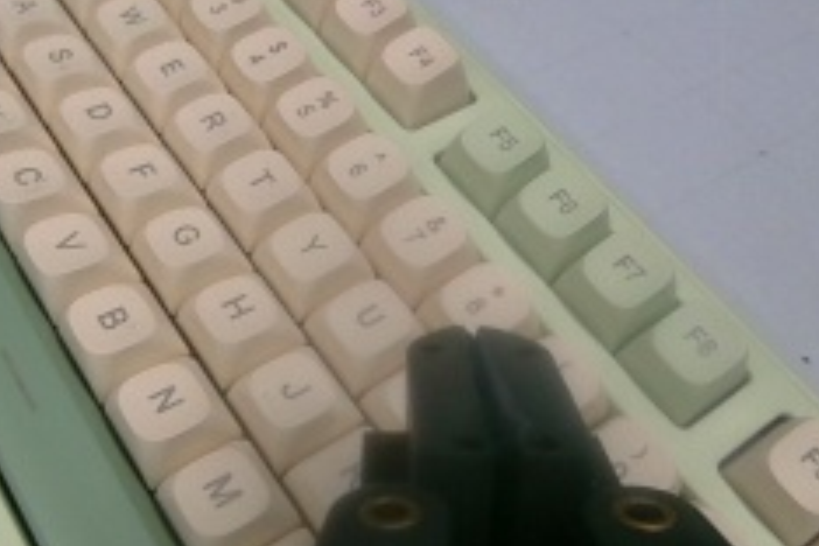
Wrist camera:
Hey, how wide's the key near (x=369, y=327)?
about 1.7 cm
Quick one: depth of the key near (x=369, y=327)?
about 13.7 cm
